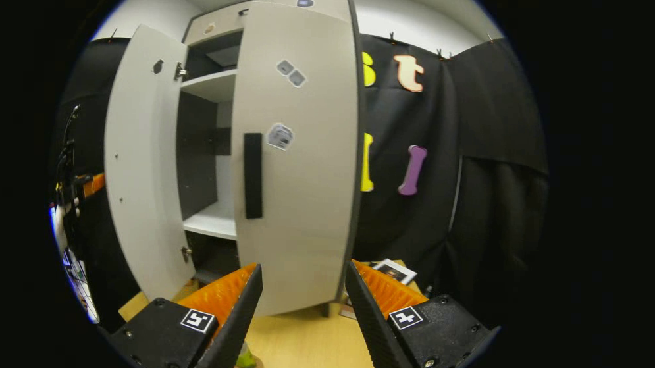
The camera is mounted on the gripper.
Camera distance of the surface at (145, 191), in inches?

14 in.

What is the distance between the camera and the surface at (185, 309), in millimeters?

55 mm.

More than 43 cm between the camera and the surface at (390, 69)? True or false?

True.

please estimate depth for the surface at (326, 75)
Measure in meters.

0.36 m.

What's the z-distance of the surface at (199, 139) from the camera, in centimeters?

57 cm.

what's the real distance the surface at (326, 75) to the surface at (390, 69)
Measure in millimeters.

773 mm.

